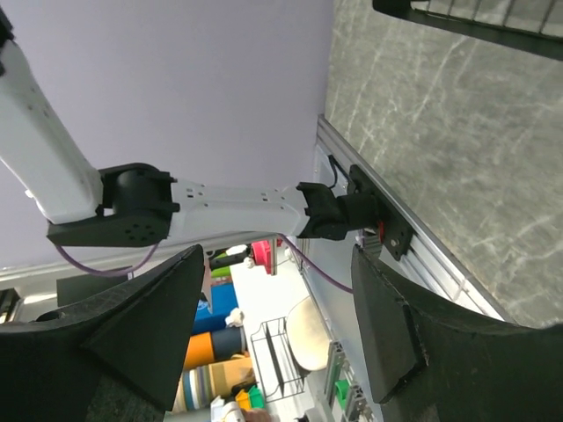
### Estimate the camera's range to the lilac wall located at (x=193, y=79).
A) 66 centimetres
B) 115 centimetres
A)

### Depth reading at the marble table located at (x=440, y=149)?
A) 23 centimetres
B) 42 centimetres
B)

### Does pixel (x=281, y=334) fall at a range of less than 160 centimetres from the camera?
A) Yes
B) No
B)

